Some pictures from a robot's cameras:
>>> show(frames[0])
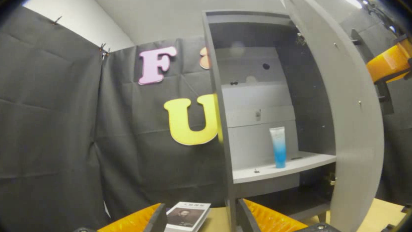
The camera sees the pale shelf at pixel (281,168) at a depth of 43.2 centimeters.
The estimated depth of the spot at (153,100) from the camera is 105.3 centimeters.
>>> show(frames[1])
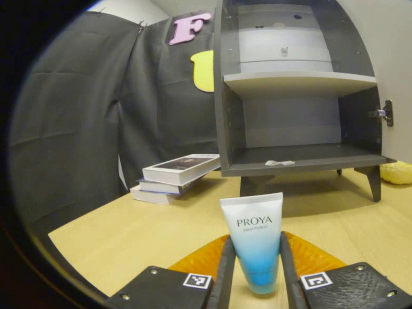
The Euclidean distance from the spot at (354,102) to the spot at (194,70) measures 87.4 centimeters.
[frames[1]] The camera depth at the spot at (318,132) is 49.5 centimeters.
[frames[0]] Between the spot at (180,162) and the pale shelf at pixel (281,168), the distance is 67.4 centimeters.
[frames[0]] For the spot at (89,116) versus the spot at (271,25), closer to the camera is the spot at (271,25).
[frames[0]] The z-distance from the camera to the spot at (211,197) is 90.7 centimeters.
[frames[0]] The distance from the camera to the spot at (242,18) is 50.1 centimeters.
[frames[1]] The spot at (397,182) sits 25.2 centimeters from the camera.
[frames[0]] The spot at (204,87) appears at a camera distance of 108.0 centimeters.
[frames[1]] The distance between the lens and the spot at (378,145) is 23.6 centimeters.
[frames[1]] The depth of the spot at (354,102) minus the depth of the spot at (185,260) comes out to 23.1 centimeters.
